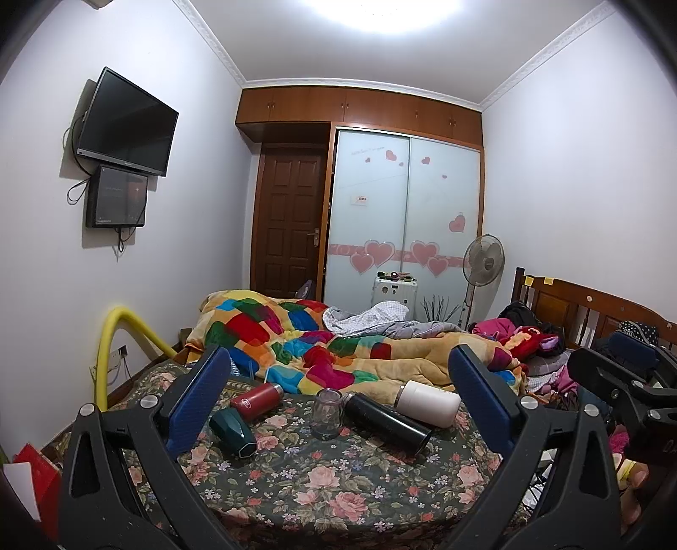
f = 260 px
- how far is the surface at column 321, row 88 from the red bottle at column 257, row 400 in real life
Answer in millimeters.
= 2674
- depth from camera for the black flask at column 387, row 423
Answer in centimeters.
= 43.4
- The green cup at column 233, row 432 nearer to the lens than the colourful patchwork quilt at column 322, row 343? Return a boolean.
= true
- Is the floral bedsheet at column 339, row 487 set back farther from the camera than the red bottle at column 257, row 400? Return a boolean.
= false
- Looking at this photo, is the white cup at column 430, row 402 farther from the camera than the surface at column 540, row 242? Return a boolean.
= false
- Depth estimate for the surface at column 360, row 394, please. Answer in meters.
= 0.516
